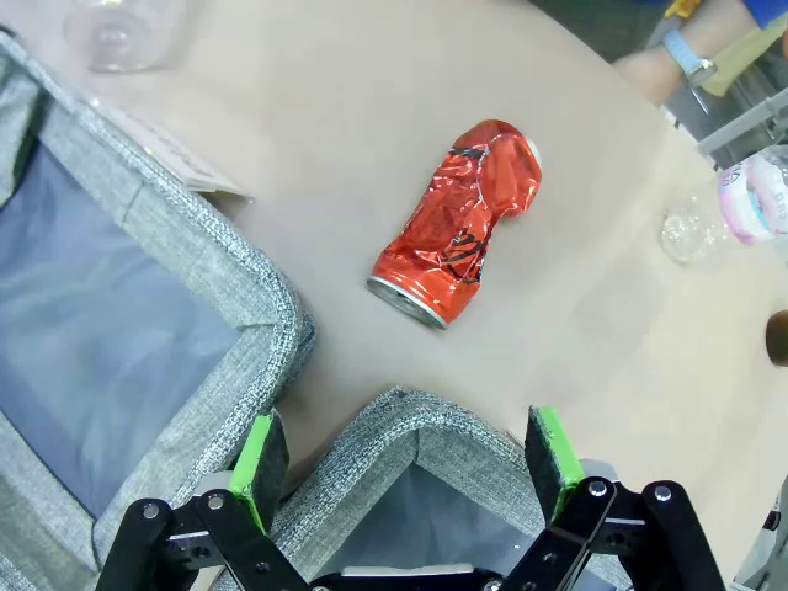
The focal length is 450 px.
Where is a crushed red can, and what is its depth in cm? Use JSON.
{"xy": [458, 223], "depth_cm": 23.2}
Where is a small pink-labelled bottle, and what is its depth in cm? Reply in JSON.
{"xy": [756, 197], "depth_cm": 20.2}
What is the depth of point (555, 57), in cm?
31.1
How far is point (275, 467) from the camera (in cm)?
13.0
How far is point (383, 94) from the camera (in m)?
0.28
